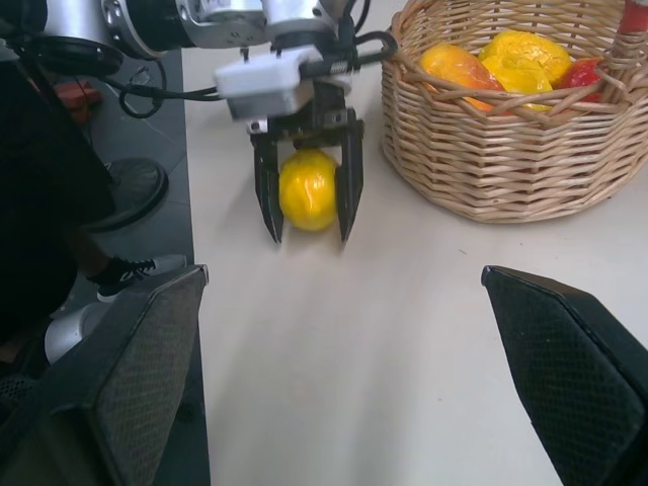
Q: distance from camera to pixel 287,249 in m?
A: 0.311 metres.
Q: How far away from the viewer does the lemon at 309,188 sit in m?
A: 0.270 metres.
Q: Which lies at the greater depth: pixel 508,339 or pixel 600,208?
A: Pixel 600,208.
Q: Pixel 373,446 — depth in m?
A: 0.213 metres.
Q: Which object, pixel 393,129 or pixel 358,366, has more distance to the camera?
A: Pixel 393,129.
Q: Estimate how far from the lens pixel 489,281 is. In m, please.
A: 0.099 metres.
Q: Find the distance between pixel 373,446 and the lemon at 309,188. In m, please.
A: 0.160 metres.
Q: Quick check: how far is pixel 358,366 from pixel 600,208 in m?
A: 0.208 metres.
